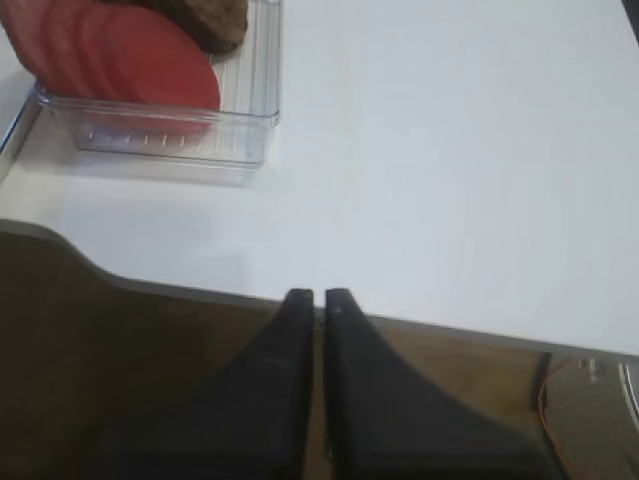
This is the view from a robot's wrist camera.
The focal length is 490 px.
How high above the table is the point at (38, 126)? 0.0cm.
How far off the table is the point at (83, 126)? 2.4cm.
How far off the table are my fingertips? 14.5cm.
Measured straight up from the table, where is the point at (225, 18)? 2.4cm.
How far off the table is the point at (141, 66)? 5.1cm.
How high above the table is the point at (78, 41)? 6.0cm.
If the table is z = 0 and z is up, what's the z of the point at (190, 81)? 3.3cm.
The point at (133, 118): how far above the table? 3.6cm.
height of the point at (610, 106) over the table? 0.0cm.
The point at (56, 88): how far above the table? 5.0cm.
